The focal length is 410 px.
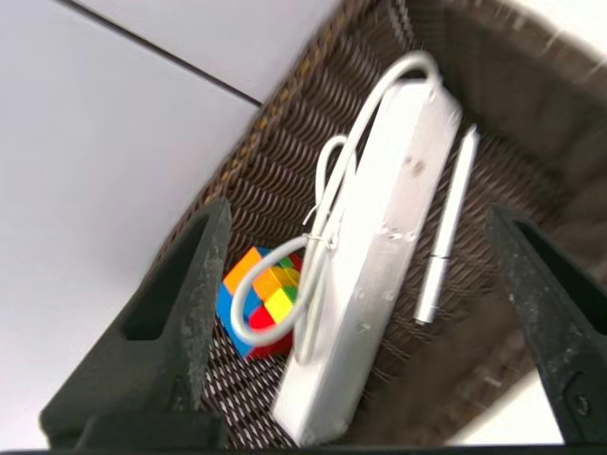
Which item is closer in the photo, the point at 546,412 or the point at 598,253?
the point at 598,253

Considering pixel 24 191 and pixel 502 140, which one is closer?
pixel 24 191

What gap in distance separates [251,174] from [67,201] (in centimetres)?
10.4

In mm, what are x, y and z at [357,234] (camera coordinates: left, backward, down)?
(-33, -247, 4)

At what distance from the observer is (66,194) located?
0.716ft

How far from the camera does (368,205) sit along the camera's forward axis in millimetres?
247

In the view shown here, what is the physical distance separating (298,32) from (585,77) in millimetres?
145

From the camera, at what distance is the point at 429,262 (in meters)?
0.286

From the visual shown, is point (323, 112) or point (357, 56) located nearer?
point (357, 56)

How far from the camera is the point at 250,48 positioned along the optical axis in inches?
8.56

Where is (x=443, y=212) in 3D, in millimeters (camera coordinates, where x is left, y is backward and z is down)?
(-99, -283, -10)

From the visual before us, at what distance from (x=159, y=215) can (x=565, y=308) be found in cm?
24.2

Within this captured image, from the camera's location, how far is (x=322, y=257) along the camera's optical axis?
250 mm

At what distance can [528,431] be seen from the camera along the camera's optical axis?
25.1 centimetres

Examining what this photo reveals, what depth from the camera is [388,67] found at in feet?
0.863

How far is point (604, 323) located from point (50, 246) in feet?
0.848

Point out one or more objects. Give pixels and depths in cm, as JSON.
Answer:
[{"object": "cube", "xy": [259, 301], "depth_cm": 28.5}, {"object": "strip", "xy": [380, 253], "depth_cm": 25.4}]

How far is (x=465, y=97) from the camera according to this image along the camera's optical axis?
0.831ft
